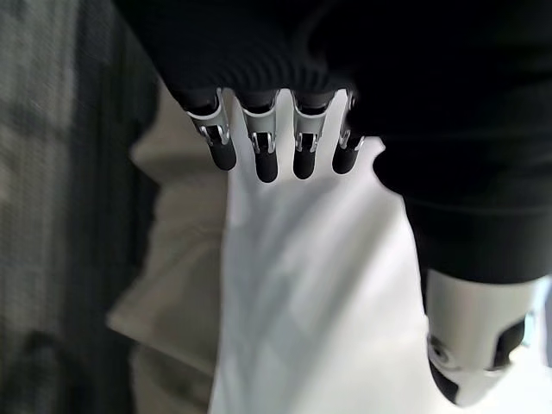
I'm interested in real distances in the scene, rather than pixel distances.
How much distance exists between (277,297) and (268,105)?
13.5cm

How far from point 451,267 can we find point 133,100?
0.66 metres

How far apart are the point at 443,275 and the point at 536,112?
37 mm

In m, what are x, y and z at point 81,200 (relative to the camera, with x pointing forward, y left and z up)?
(0.499, 0.369, 0.040)

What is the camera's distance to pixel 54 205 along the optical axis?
0.47m

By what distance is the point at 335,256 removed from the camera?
7.50 inches

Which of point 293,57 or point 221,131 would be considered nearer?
point 293,57

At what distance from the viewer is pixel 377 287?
18.3 centimetres

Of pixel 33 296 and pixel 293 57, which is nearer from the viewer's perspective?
pixel 293 57

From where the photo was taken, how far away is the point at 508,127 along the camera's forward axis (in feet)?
0.14

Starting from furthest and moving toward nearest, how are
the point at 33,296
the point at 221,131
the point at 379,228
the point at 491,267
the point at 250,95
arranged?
the point at 33,296, the point at 379,228, the point at 221,131, the point at 250,95, the point at 491,267

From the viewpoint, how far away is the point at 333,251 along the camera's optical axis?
0.628 ft

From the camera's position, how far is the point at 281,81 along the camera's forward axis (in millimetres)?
68

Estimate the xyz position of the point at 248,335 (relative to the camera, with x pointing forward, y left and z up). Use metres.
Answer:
(0.209, 0.026, -0.087)

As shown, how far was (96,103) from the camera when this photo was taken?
50.9 cm

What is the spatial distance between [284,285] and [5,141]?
1.701ft

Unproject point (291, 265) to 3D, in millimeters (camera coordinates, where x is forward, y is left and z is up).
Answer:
(198, -7, -31)

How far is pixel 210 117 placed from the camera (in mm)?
116

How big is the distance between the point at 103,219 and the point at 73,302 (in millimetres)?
159

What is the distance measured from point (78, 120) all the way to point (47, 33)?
0.467 feet

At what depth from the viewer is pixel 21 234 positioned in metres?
0.44

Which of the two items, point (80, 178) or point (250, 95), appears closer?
point (250, 95)

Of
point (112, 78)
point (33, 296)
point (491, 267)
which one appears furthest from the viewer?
point (112, 78)
